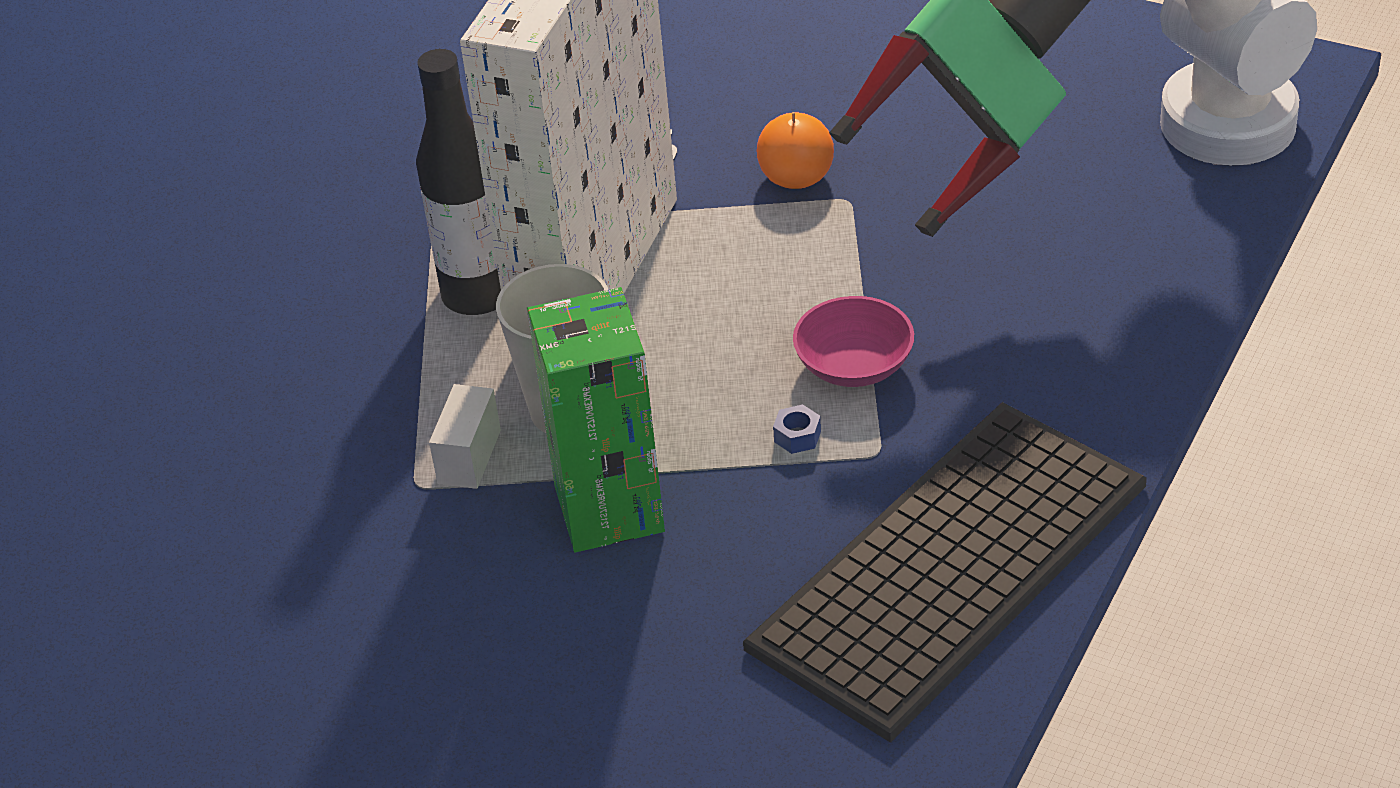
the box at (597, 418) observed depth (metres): 1.70
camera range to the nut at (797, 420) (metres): 1.86
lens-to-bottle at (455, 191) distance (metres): 1.90
